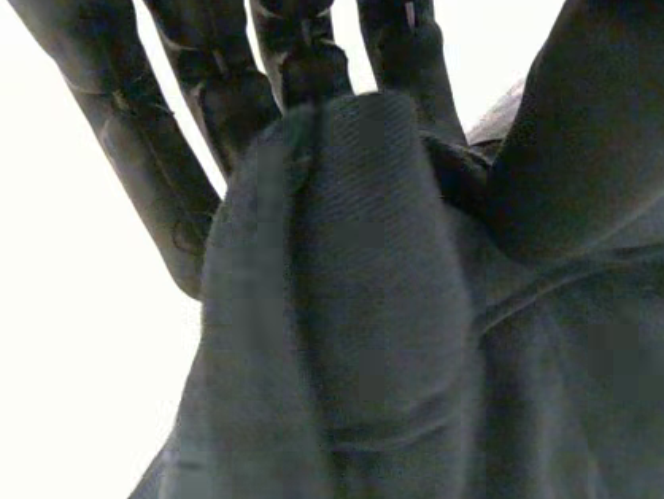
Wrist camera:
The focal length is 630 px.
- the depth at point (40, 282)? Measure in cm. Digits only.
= 53.8
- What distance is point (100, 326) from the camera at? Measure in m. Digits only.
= 0.554
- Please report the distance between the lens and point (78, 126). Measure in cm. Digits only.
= 55.1
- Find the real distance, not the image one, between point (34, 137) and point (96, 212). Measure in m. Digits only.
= 0.076
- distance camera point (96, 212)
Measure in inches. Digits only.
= 21.8
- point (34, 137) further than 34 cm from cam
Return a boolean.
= true
